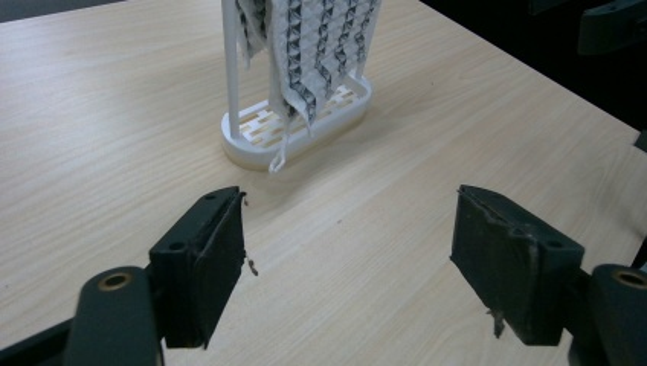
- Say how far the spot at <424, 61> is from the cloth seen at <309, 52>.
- 26.6 cm.
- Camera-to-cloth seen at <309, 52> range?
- 22.7 cm.
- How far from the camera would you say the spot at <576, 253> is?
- 6.5 cm.
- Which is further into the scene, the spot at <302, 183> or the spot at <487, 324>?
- The spot at <302, 183>.
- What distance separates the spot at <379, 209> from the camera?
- 28.6 cm.
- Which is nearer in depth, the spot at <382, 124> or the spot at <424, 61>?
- The spot at <382, 124>.
